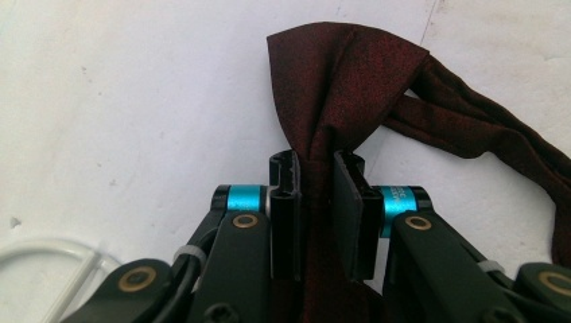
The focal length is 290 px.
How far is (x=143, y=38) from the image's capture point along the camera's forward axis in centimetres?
14.4

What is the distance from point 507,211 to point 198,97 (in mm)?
131

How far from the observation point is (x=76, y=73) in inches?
5.92

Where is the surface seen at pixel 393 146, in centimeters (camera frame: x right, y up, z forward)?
(4.0, 0.6, 10.9)

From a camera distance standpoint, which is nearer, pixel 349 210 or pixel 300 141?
pixel 349 210

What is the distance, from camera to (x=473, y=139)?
9.2 centimetres

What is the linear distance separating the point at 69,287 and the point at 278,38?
147 millimetres

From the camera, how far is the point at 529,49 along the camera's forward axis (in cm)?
10.7

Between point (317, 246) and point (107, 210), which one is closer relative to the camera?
point (317, 246)

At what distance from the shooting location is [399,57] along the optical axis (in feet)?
0.30

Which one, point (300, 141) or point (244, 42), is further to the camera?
point (244, 42)

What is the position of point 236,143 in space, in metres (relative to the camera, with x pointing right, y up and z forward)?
(-0.021, 0.008, 0.127)

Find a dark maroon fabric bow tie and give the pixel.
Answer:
[344, 86]

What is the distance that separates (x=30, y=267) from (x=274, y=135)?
137 mm

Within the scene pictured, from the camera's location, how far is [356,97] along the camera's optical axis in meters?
0.09

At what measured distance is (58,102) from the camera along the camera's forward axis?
0.494 ft

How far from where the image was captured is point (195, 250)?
0.212 ft
